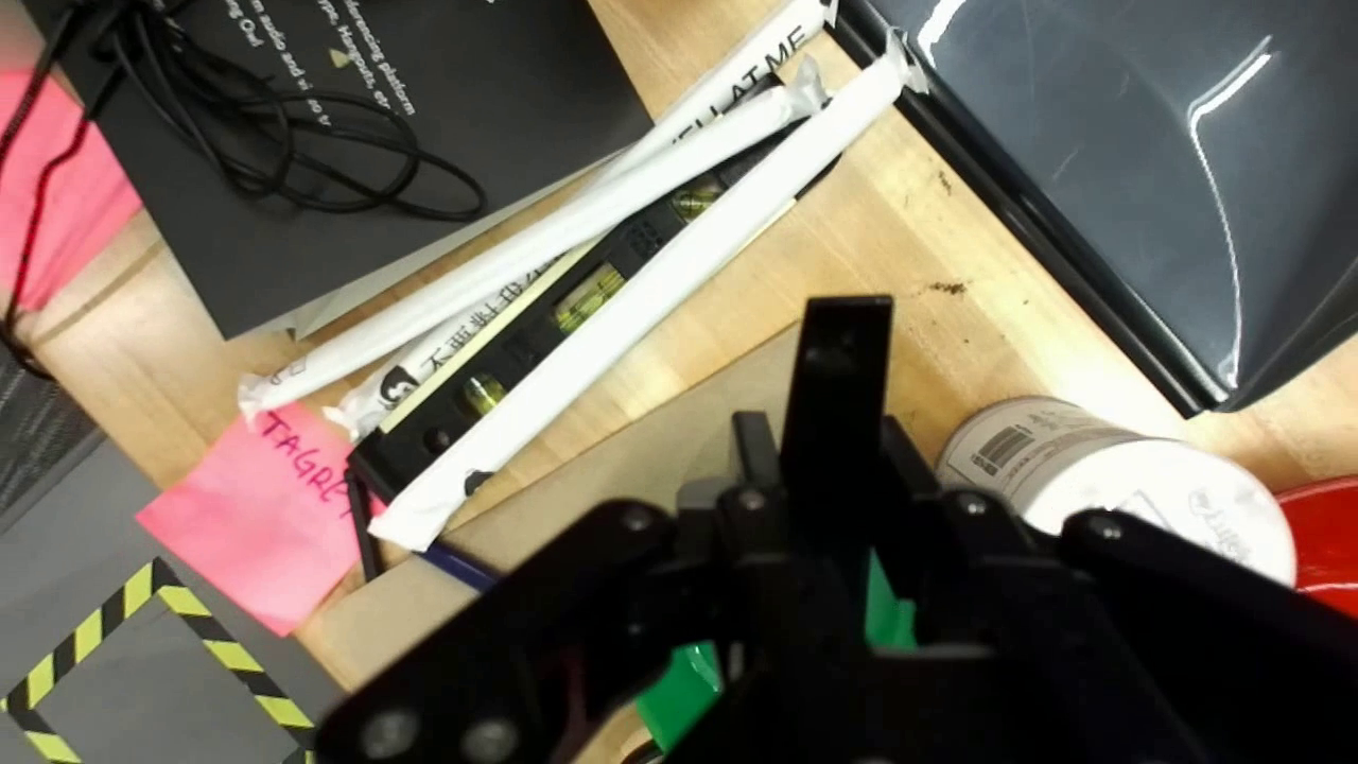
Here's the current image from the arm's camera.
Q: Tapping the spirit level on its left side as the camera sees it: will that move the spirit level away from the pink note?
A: yes
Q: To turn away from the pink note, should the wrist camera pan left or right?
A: right
